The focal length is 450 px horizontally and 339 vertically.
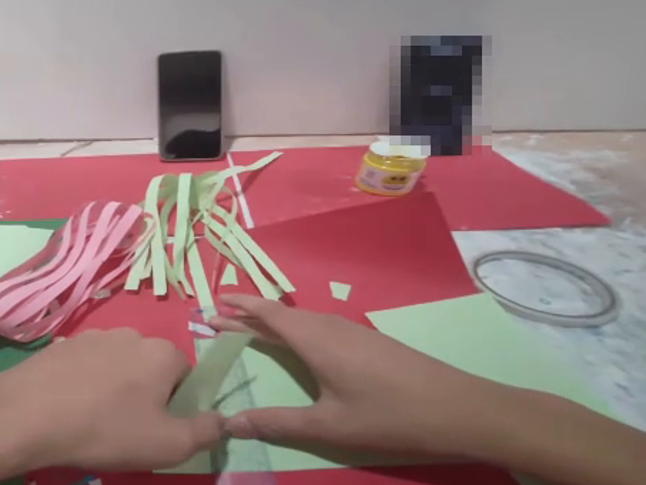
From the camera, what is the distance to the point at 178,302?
333mm

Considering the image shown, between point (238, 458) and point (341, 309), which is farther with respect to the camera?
point (341, 309)

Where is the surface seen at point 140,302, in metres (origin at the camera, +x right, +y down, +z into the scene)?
(-0.130, 0.063, 0.323)

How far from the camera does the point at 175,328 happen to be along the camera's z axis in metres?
0.31

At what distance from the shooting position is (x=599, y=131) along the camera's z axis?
0.69 m

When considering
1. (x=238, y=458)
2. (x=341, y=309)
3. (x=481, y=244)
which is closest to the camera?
(x=238, y=458)

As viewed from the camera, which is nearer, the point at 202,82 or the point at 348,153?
the point at 202,82

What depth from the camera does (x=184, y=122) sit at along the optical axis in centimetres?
50.5

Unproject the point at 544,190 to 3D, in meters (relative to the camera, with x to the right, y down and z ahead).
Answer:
(0.196, -0.070, 0.555)

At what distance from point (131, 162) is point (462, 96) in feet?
1.21

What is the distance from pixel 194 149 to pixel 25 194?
21.2 centimetres

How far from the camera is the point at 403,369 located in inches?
10.46

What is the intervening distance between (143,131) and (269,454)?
50.5cm

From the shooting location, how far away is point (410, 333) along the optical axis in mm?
355

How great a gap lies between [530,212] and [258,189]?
24.1 centimetres

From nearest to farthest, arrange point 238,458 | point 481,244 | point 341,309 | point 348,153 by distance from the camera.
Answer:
point 238,458, point 341,309, point 481,244, point 348,153

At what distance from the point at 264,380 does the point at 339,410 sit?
66 mm

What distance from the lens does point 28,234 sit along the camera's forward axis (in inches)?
14.35

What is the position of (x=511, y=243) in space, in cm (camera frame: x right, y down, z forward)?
(14.3, -0.1, 46.9)

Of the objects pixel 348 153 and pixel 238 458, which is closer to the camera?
pixel 238 458

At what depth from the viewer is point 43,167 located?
0.48 m

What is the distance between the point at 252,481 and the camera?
0.800 feet

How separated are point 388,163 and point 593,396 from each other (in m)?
0.28
